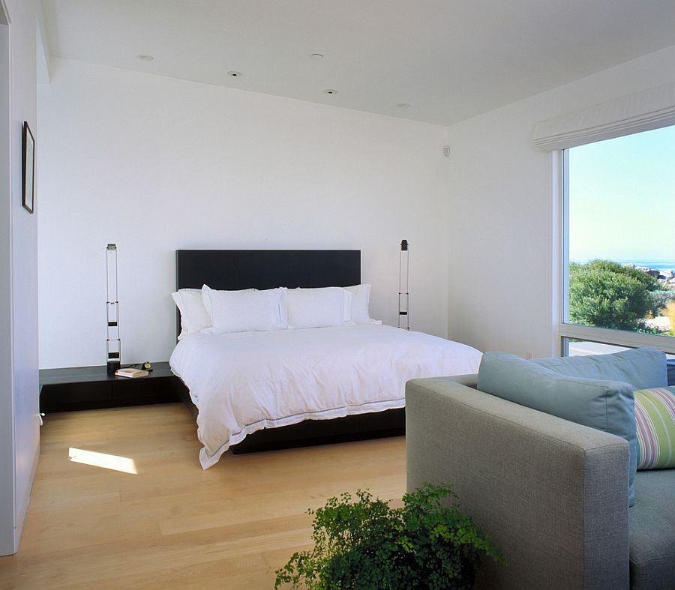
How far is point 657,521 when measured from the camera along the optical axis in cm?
164

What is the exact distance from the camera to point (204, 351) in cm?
389

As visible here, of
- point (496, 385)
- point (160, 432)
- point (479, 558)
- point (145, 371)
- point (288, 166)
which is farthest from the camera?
point (288, 166)

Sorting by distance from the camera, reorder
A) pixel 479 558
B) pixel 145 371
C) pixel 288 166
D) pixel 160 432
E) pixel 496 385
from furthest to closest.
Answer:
pixel 288 166 → pixel 145 371 → pixel 160 432 → pixel 496 385 → pixel 479 558

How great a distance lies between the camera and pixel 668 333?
4.14 meters

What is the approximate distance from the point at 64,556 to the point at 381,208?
4.57 m

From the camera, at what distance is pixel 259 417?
338 centimetres

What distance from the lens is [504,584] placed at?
5.60ft

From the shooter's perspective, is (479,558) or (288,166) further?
(288,166)

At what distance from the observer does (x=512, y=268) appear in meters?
5.52

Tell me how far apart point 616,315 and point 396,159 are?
2.78m

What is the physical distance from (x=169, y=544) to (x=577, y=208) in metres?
4.13

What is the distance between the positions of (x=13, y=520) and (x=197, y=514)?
77cm

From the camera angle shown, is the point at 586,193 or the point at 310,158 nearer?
the point at 586,193

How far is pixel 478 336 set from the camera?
6.02 m

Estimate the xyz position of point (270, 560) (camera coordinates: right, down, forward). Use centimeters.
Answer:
(-27, 107, 229)

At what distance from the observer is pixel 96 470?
328 cm

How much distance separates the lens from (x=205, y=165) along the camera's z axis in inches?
209

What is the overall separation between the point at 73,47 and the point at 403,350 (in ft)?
11.3

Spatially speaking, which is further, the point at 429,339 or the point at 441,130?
the point at 441,130

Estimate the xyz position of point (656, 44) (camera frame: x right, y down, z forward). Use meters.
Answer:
(2.22, -1.74, 3.96)

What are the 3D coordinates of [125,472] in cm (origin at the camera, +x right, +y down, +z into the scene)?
(-121, 101, 325)

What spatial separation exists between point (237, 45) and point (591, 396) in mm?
3607
